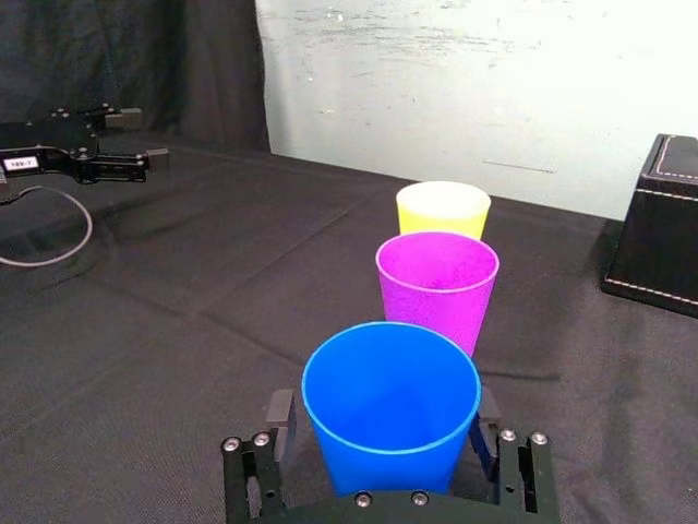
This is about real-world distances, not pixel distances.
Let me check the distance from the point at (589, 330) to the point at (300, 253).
9.6 inches
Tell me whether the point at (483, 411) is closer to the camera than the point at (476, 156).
yes
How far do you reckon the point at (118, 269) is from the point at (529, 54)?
24.9 inches
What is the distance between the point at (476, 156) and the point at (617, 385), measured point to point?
22.7 inches
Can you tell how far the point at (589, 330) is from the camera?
11.7 inches
